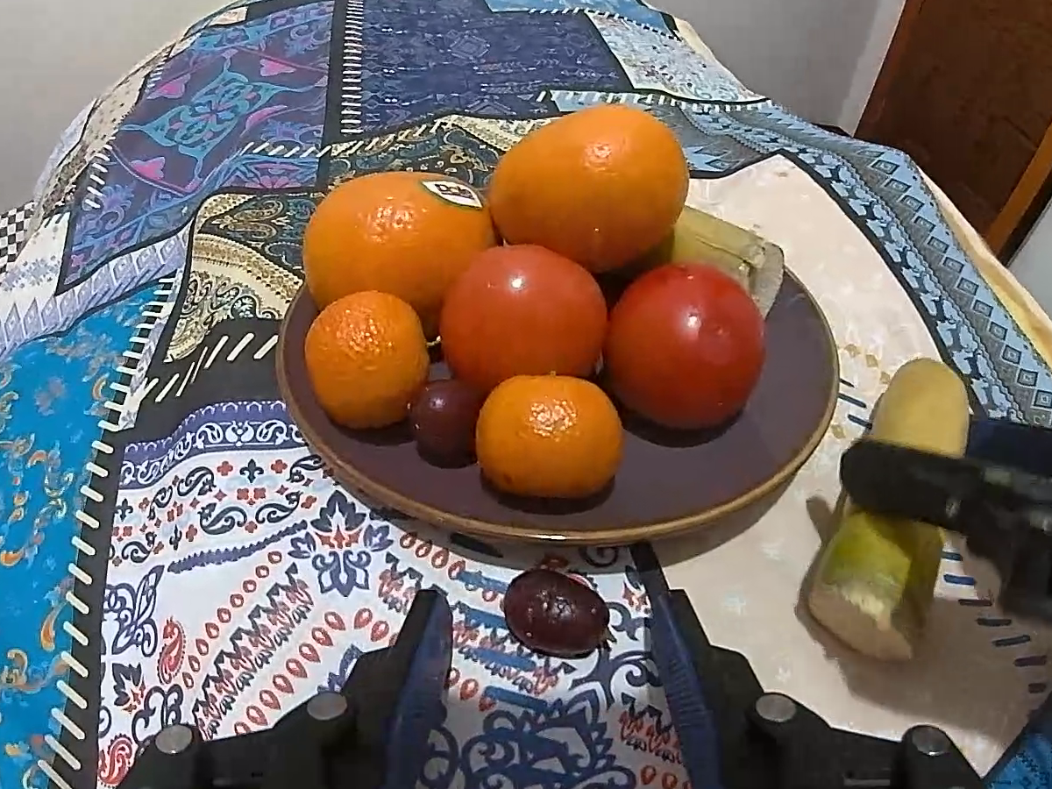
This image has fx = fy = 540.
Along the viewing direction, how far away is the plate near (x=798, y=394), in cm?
I'd say 15.8 cm.
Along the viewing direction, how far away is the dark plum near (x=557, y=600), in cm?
I'd say 11.7 cm.
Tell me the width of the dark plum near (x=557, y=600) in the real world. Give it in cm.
I'd estimate 2.5 cm.
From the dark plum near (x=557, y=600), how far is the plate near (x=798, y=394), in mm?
That's roughly 101 mm.
